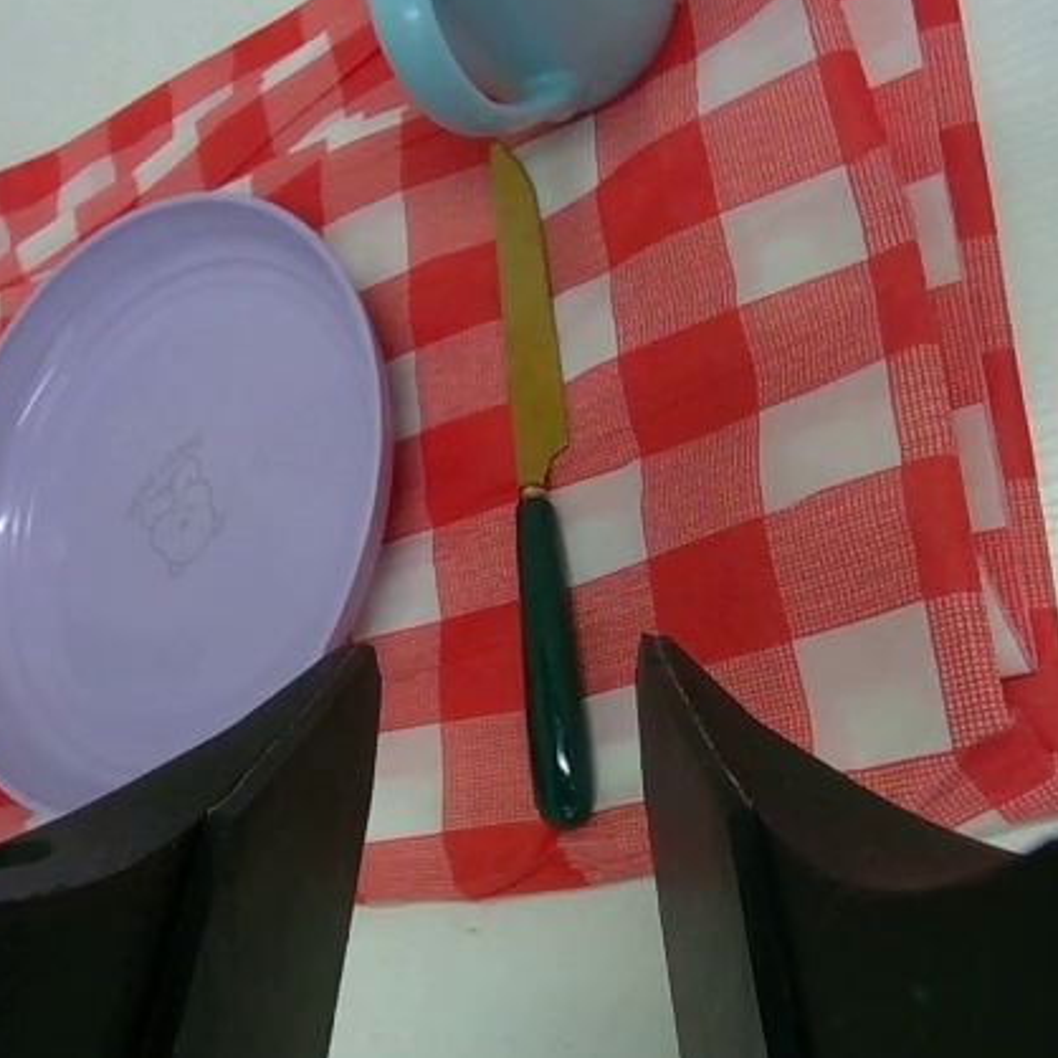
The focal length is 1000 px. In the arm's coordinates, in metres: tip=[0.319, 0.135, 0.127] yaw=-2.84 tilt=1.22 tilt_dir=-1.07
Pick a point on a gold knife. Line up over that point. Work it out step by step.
Gold knife: at (555, 727)
Going straight down, the gripper lands at: (711, 717)
Offset right in the image ≈ -0.037 m
Offset up in the image ≈ 0.000 m
Image right, in the arm's axes = (cos(yaw), sin(yaw)) = (cos(-2.84), sin(-2.84)) = (-0.955, -0.297)
Image up, in the arm's axes = (-sin(yaw), cos(yaw)) = (0.297, -0.955)
Move = offset right × image right + offset up × image up = -0.037 × (-0.955, -0.297) + 0.000 × (0.297, -0.955) = (0.035, 0.011) m
New position = tip + move = (0.319, 0.135) + (0.035, 0.011) = (0.354, 0.146) m
Length of the move = √(0.035² + 0.011²) = 0.037 m
Lined up before moving (within 0.02 m)? 0.037 ≥ 0.02, so no
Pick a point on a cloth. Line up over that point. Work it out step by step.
Cloth: at (798, 477)
Going straight down, the gripper lands at: (711, 717)
Offset right in the image ≈ 0.027 m
Offset up in the image ≈ 0.048 m
Image right, in the arm's axes = (cos(yaw), sin(yaw)) = (cos(-2.84), sin(-2.84)) = (-0.955, -0.297)
Image up, in the arm's axes = (-sin(yaw), cos(yaw)) = (0.297, -0.955)
Move = offset right × image right + offset up × image up = 0.027 × (-0.955, -0.297) + 0.048 × (0.297, -0.955) = (-0.012, -0.054) m
New position = tip + move = (0.319, 0.135) + (-0.012, -0.054) = (0.307, 0.081) m
Length of the move = √((-0.012)² + (-0.054)²) = 0.055 m
Lined up before moving (within 0.02 m)? 0.055 ≥ 0.02, so no
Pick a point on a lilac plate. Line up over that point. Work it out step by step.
Lilac plate: at (163, 515)
Going straight down, the gripper lands at: (711, 717)
Offset right in the image ≈ -0.185 m
Offset up in the image ≈ 0.079 m
Image right, in the arm's axes = (cos(yaw), sin(yaw)) = (cos(-2.84), sin(-2.84)) = (-0.955, -0.297)
Image up, in the arm's axes = (-sin(yaw), cos(yaw)) = (0.297, -0.955)
Move = offset right × image right + offset up × image up = -0.185 × (-0.955, -0.297) + 0.079 × (0.297, -0.955) = (0.200, -0.021) m
New position = tip + move = (0.319, 0.135) + (0.200, -0.021) = (0.519, 0.114) m
Length of the move = √(0.200² + (-0.021)²) = 0.201 m
Lined up before moving (within 0.02 m)? 0.201 ≥ 0.02, so no
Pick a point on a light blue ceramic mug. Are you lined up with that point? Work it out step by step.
Light blue ceramic mug: at (517, 21)
Going straight down, the gripper lands at: (711, 717)
Offset right in the image ≈ -0.019 m
Offset up in the image ≈ 0.160 m
Image right, in the arm's axes = (cos(yaw), sin(yaw)) = (cos(-2.84), sin(-2.84)) = (-0.955, -0.297)
Image up, in the arm's axes = (-sin(yaw), cos(yaw)) = (0.297, -0.955)
Move = offset right × image right + offset up × image up = -0.019 × (-0.955, -0.297) + 0.160 × (0.297, -0.955) = (0.066, -0.147) m
New position = tip + move = (0.319, 0.135) + (0.066, -0.147) = (0.385, -0.012) m
Length of the move = √(0.066² + (-0.147)²) = 0.161 m
Lined up (within 0.02 m)? 0.161 ≥ 0.02, so no
